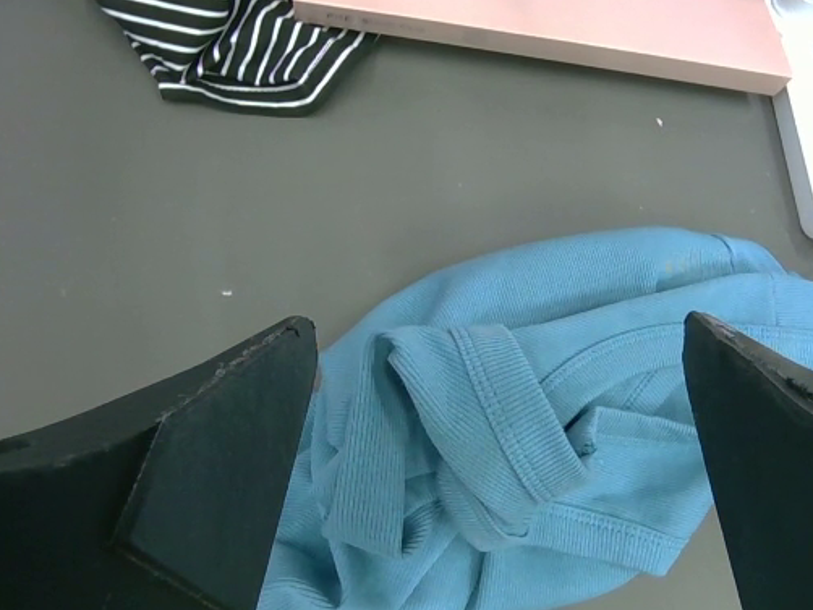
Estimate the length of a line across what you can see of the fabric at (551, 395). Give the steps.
Actual span ≈ 15.3 cm
Endpoints: (511, 249), (606, 591)
Apparent span = sqrt((606 - 511)^2 + (591 - 249)^2) = 355 px
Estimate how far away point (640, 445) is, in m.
0.277
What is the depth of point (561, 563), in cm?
26.2
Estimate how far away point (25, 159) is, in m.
0.300
